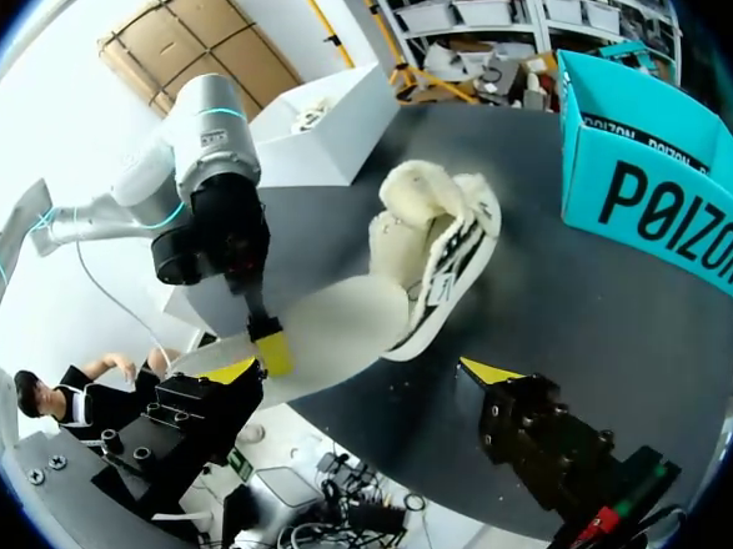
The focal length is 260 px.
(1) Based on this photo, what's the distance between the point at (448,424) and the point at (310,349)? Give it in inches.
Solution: Roughly 6.6 in.
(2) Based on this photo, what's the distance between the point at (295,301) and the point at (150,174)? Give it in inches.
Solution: Roughly 11.3 in.
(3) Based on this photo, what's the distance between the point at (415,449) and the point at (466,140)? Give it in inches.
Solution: Roughly 19.5 in.
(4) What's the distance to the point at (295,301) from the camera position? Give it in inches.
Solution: The camera is 16.1 in from the point at (295,301).
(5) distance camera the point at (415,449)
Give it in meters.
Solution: Roughly 0.238 m from the viewpoint.
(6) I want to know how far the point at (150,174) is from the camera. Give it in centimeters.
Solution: Depth: 21.8 cm.
